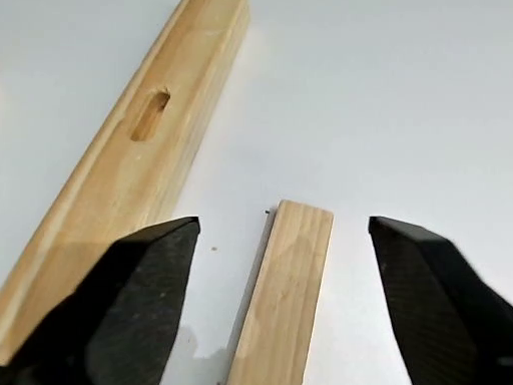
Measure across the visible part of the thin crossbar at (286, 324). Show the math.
Actual span: about 2.5 cm
Edge pixels: (245, 314), (311, 331)
Span in the image = sqrt((311 - 245)^2 + (331 - 314)^2) = 68 px
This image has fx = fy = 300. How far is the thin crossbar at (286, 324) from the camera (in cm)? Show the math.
Distance = focal length * actual span / span in the image = 300 * 2.5 / 68 = 11.0 cm
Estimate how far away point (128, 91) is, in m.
0.140
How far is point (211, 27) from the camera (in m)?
0.165
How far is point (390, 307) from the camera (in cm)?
8.7
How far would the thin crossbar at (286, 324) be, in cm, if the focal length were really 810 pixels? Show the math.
Distance = focal length * actual span / span in the image = 810 * 2.5 / 68 = 29.8 cm
